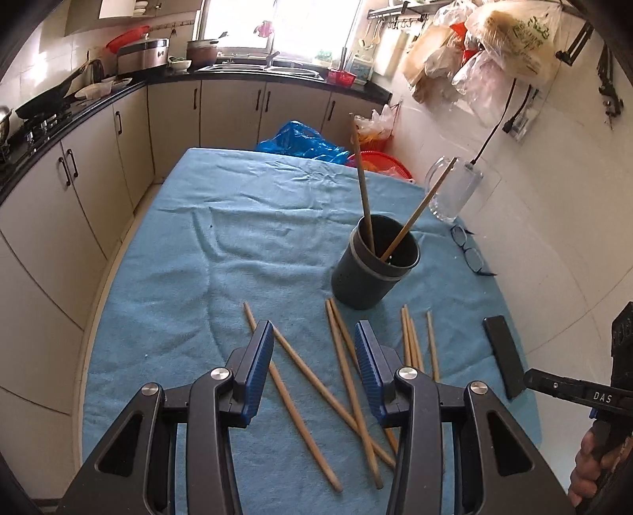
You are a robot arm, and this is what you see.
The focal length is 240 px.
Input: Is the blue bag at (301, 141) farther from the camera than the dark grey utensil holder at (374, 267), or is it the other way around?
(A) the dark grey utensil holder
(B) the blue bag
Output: B
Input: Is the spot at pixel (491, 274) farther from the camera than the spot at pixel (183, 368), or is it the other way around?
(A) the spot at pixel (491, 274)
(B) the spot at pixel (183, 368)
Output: A
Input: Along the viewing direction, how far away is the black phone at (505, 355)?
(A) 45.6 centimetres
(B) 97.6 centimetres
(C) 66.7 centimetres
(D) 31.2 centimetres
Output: D
